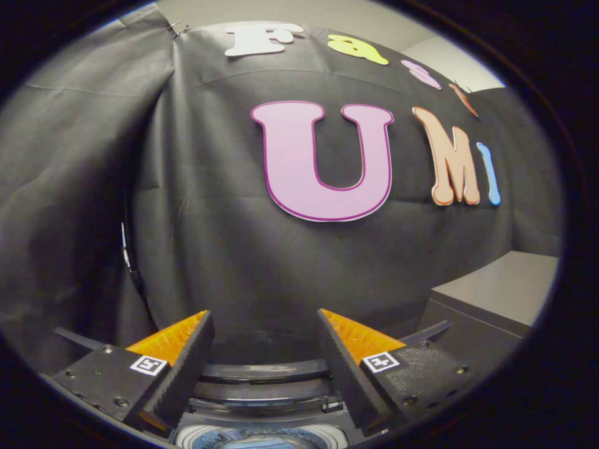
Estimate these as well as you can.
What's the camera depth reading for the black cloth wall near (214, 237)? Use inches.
13.9

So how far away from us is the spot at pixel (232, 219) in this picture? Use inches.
14.2

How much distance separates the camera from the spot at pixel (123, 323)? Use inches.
9.0

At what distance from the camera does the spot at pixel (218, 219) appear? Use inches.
14.0

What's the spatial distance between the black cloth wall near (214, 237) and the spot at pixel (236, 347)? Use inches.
12.0

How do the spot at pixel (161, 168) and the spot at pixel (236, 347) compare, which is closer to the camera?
spot at pixel (161, 168)

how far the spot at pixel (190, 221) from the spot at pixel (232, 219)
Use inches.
3.1

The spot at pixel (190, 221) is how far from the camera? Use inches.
13.3

